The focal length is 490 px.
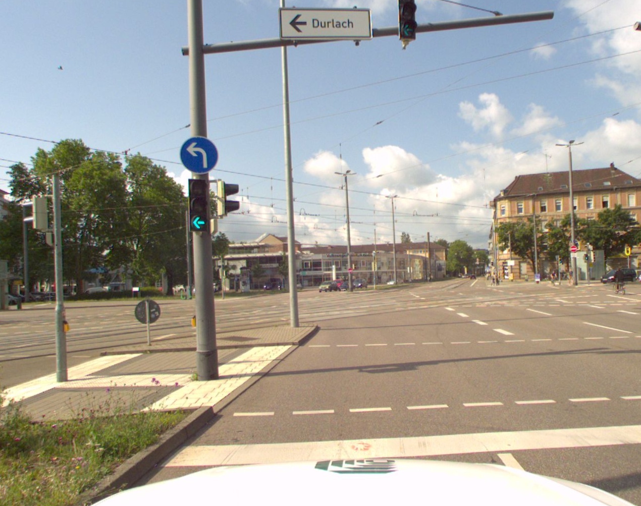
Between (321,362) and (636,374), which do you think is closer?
(636,374)

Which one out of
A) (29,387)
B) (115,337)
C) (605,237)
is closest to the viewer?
(29,387)

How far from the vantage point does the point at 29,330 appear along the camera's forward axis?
20639 millimetres

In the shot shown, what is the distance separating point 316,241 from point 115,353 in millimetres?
47044

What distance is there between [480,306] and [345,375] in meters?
16.7

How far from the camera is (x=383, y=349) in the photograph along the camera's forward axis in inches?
422

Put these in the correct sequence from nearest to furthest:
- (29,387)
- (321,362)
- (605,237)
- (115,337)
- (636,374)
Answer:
1. (29,387)
2. (636,374)
3. (321,362)
4. (115,337)
5. (605,237)

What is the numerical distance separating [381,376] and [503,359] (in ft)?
9.15

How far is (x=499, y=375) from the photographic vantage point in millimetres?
7522

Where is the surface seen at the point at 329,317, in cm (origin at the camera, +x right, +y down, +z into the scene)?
(44, 264, 2029)

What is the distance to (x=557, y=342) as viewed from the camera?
11.2 m

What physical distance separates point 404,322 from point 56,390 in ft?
39.0

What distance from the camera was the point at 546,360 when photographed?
348 inches

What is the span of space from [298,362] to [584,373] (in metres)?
4.98

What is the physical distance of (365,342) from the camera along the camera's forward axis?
39.6 feet

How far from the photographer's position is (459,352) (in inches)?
398

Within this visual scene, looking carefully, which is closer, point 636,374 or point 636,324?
point 636,374

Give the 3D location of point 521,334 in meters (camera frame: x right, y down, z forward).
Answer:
(5.54, 2.21, 13.07)

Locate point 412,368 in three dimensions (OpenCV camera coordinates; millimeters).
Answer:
(1616, 1970, 8317)

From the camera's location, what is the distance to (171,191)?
242ft

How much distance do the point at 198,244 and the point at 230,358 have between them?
66.8m

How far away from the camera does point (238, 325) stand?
59.5 ft

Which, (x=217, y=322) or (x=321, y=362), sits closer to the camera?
(x=321, y=362)
